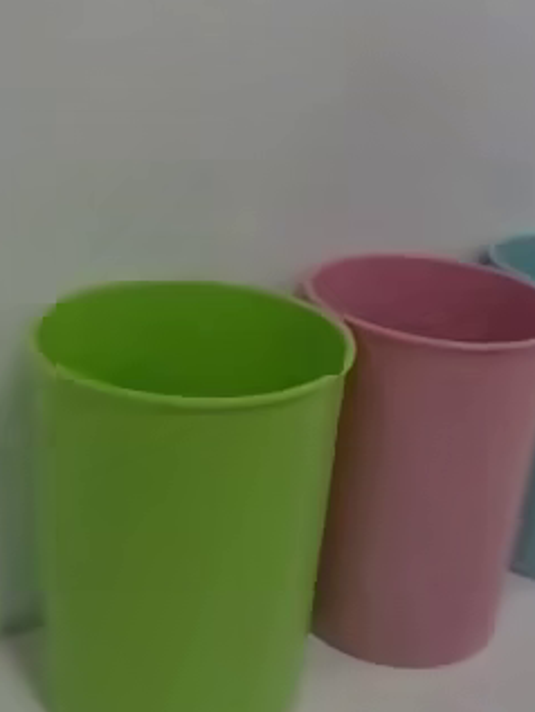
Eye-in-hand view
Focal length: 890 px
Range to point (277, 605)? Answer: 456 millimeters.
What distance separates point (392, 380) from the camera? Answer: 483 millimeters, roughly.
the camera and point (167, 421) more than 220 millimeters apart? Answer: yes
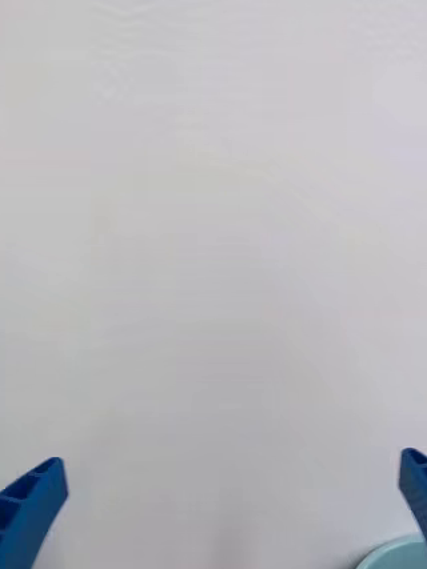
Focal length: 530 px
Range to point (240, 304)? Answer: 220 millimeters.
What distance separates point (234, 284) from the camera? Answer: 216 millimeters, roughly.
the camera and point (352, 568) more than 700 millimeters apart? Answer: no
